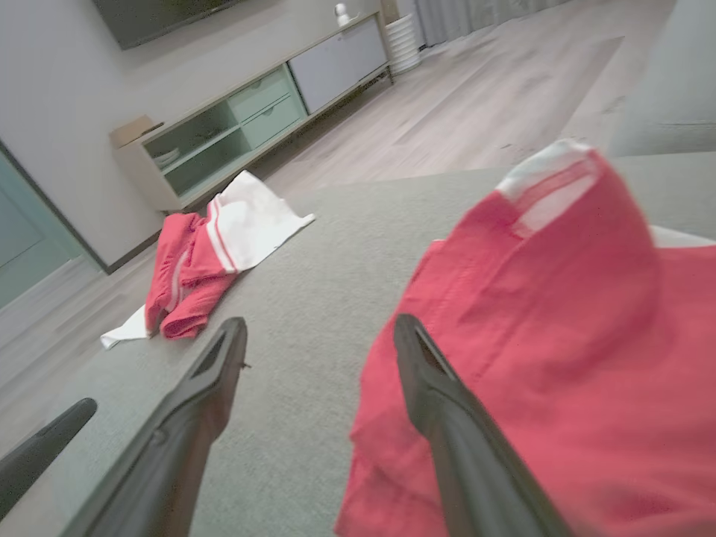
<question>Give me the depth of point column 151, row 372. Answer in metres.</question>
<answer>The range from the camera to point column 151, row 372 is 0.3 meters.</answer>
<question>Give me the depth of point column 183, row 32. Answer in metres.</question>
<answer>The range from the camera to point column 183, row 32 is 2.0 meters.</answer>
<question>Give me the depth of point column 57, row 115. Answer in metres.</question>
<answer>The range from the camera to point column 57, row 115 is 1.6 meters.</answer>
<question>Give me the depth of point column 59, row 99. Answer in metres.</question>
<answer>The range from the camera to point column 59, row 99 is 1.6 meters.</answer>
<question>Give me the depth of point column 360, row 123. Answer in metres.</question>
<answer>The range from the camera to point column 360, row 123 is 2.3 meters.</answer>
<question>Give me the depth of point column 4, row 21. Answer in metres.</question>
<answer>The range from the camera to point column 4, row 21 is 1.4 meters.</answer>
